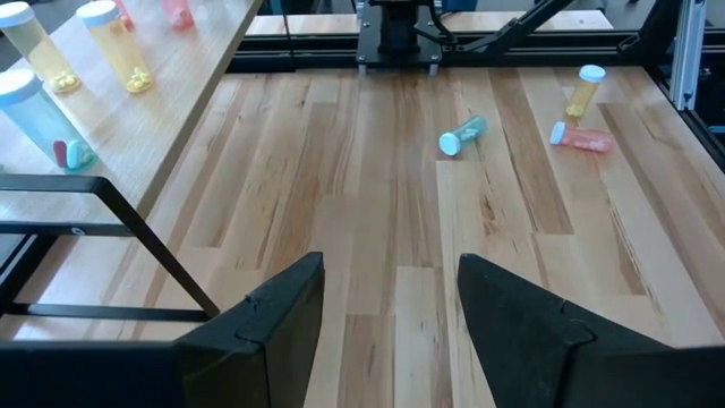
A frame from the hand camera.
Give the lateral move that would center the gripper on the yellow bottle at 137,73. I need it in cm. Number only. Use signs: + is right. -19.0
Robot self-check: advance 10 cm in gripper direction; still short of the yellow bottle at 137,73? Yes.
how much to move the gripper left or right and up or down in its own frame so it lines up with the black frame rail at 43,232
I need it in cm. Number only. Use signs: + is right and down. (-20.3, 3.4)
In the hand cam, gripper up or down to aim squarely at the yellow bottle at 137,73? up
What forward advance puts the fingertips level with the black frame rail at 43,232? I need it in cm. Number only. 10.2
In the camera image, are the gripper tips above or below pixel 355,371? Above.
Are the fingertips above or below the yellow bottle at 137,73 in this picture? Below.
